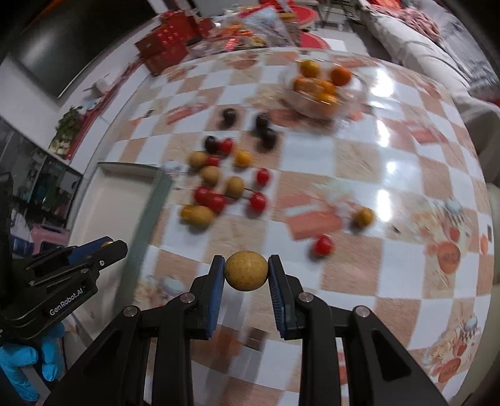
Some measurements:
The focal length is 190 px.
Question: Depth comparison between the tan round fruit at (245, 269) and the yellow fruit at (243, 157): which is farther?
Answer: The yellow fruit.

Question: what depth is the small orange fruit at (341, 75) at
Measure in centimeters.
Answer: 19.6 centimeters.

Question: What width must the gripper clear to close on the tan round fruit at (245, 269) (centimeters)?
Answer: 2.5 centimeters.

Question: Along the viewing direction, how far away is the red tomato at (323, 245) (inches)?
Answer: 6.7 inches.

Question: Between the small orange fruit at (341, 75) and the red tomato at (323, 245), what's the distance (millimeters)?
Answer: 237 millimeters.

